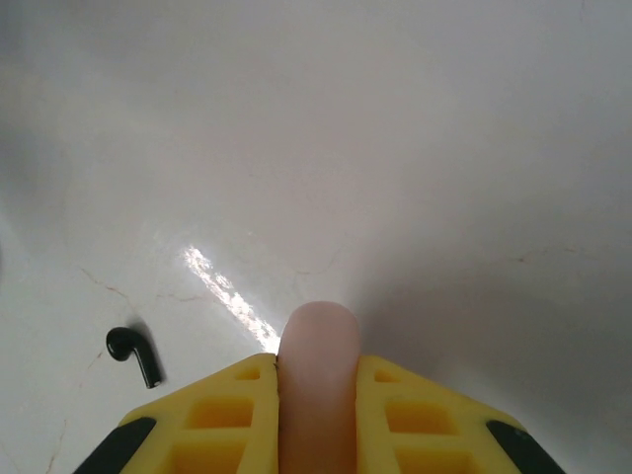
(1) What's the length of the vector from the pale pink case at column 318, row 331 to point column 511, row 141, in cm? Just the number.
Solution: 7.9
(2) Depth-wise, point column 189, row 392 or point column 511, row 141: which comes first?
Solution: point column 189, row 392
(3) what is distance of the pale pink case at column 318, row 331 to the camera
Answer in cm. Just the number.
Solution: 9.6
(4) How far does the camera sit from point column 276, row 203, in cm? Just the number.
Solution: 14.8
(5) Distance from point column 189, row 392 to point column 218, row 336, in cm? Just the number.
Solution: 9.1
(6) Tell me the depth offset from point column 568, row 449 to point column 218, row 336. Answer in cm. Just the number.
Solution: 5.2
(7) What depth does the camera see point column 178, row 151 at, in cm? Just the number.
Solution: 16.9
